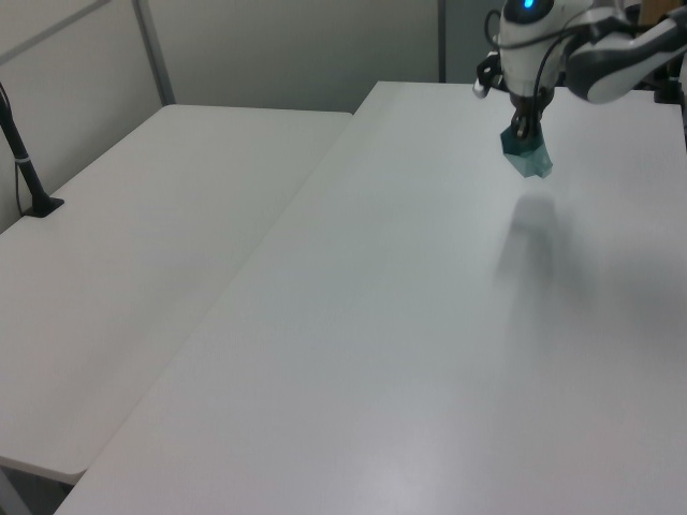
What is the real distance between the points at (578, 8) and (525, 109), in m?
0.221
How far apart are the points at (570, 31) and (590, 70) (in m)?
0.078
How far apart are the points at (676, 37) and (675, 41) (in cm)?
0.7
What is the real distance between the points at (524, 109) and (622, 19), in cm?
23.4
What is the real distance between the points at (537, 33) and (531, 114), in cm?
23.1
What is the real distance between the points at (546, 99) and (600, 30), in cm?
19.9
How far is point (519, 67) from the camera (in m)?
1.011
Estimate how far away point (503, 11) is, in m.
0.947
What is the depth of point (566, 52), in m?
0.951
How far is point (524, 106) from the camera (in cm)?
111.4
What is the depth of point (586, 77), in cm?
91.2
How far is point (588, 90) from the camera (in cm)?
92.4
